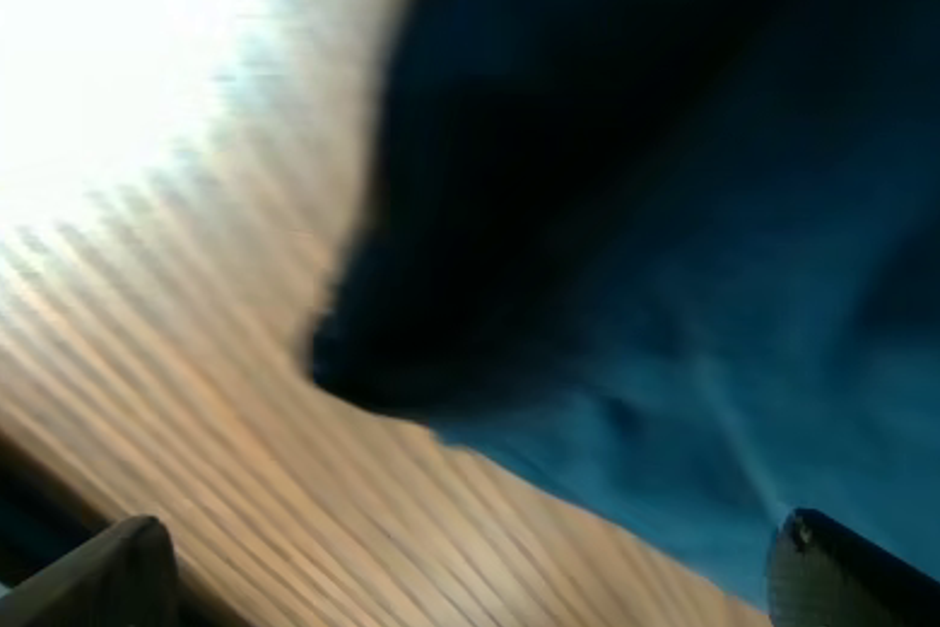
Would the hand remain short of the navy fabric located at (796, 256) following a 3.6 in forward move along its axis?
no
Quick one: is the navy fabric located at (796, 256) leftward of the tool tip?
no
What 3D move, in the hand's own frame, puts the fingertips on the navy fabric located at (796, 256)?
right 2.0 in; up 0.9 in; forward 1.5 in
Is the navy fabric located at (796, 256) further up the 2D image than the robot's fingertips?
yes
